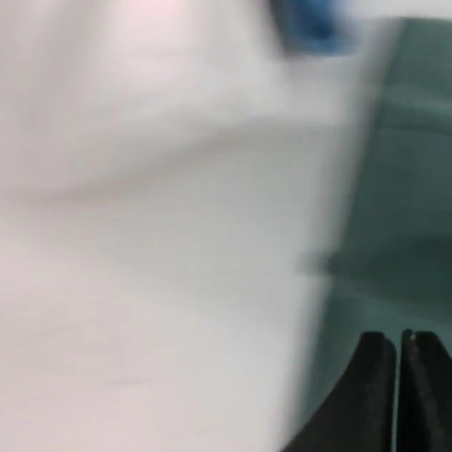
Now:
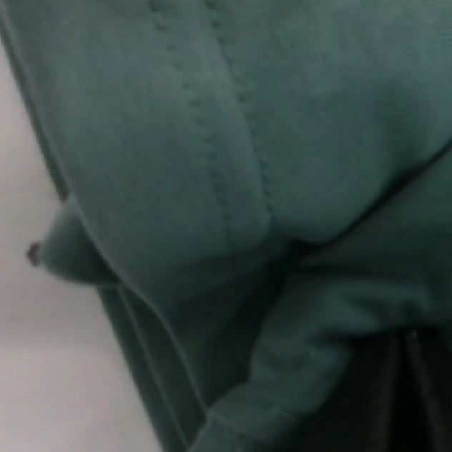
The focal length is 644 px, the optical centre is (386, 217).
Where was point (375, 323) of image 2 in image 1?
moved
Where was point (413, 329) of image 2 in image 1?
moved
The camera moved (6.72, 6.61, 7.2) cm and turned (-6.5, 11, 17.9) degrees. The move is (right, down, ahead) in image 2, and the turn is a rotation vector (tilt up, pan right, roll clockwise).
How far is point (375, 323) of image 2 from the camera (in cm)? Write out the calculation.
In image 1: it moved, so can't triangulate
Depth by eye ≈ 10.8 cm
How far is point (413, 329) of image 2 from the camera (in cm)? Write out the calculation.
In image 1: it moved, so can't triangulate
Depth by eye ≈ 11.3 cm
